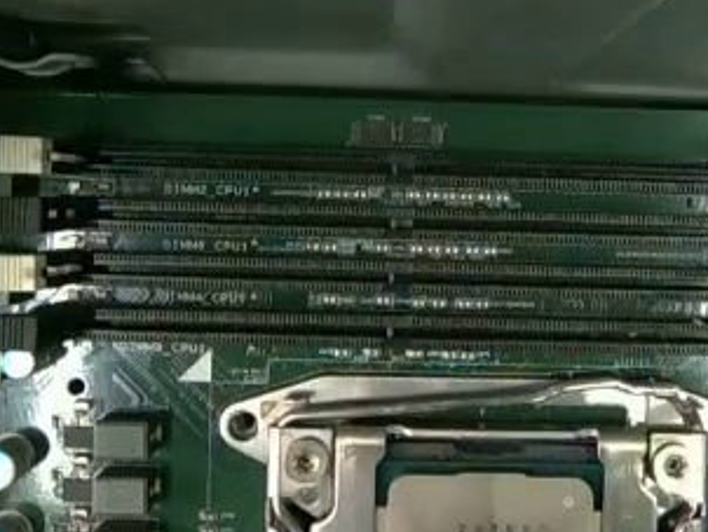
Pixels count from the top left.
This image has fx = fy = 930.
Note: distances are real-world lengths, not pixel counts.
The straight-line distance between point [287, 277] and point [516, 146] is 0.050m.
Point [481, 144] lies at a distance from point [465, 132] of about 0.004m.
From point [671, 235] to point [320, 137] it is 0.070m.
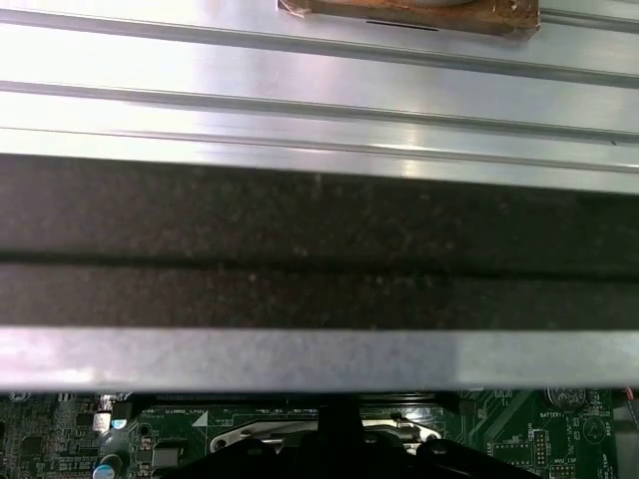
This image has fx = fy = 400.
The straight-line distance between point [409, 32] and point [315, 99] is 0.073m.
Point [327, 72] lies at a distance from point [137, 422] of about 0.203m.
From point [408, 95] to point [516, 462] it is 0.202m.
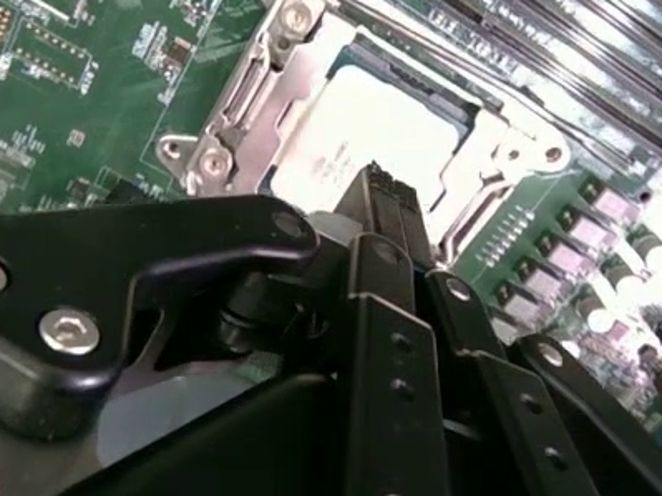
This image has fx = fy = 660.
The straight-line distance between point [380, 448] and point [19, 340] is 0.041m.
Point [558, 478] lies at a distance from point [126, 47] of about 0.151m.
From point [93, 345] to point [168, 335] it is 0.031m.
